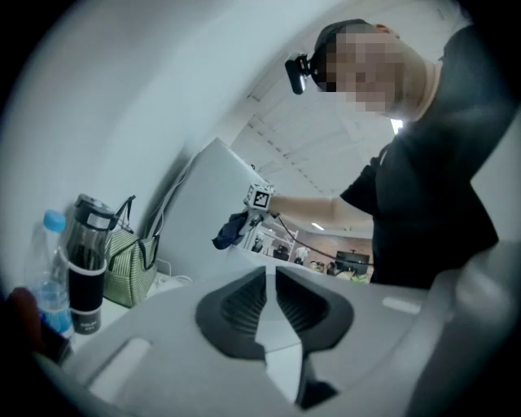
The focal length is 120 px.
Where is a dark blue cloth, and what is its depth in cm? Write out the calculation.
Position in the image: (229, 236)
Edge pixels: (225, 224), (242, 238)
Apparent size = sqrt((242 - 225)^2 + (238 - 224)^2) = 22 px
Physical size: about 8.2 cm
Distance = focal length * physical size / apparent size = 120 * 8.2 / 22 = 44.7 cm
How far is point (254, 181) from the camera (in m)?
0.815
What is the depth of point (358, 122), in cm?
144.4
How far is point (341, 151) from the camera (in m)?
2.371
